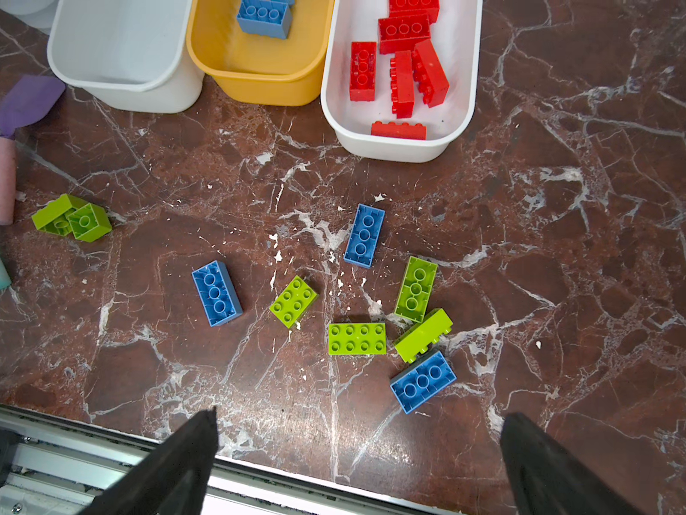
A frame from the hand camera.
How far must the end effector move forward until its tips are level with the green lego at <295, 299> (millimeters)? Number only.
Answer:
214
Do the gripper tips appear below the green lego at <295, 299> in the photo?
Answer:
yes
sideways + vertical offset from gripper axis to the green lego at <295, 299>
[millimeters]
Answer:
left: 64 / down: 98
